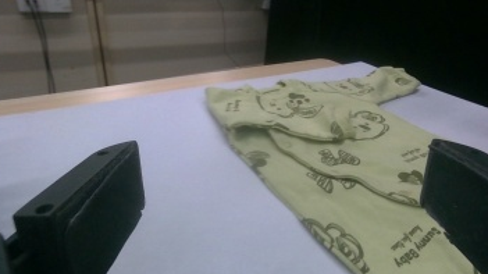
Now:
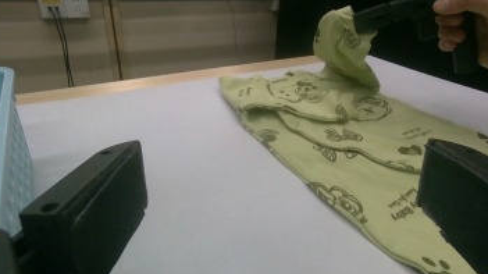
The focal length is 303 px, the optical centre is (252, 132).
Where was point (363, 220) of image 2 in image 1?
[364, 269]
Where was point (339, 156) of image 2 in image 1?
[336, 186]
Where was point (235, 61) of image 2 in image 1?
[224, 60]
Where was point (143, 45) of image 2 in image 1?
[129, 42]
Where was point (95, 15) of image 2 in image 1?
[77, 10]
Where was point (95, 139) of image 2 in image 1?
[62, 163]
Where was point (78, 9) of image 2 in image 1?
[59, 3]
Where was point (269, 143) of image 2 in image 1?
[258, 169]
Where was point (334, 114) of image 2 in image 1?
[329, 133]
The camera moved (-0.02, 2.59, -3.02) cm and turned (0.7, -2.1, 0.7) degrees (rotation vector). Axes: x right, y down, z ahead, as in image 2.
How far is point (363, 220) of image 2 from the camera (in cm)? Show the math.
Match in image 1: (364, 269)
Lens distortion: small
Corrected for the turn = (364, 269) rotated by (-0.7, 2.1, -0.7) degrees = (379, 274)
Disparity in y = 274 − 220 = 54 px
Pixels from centre = 274 − 132 = 142 px
Depth = (focal length × move down − pixels from centre × move ahead) / disparity = (303 × 2.59 − 142 × (-3.02)) / 54 = (784.77 − (-428.84)) / 54 = 1213.61 / 54 = 22.5 cm
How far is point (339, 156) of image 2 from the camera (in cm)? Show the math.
Match in image 1: (336, 186)
Lens distortion: small
Corrected for the turn = (336, 186) rotated by (-0.7, 2.1, -0.7) degrees = (349, 189)
Disparity in y = 189 − 156 = 33 px
Pixels from centre = 189 − 132 = 57 px
Depth = (focal length × move down − pixels from centre × move ahead) / disparity = (303 × 2.59 − 57 × (-3.02)) / 33 = (784.77 − (-172.14)) / 33 = 956.91 / 33 = 29.0 cm
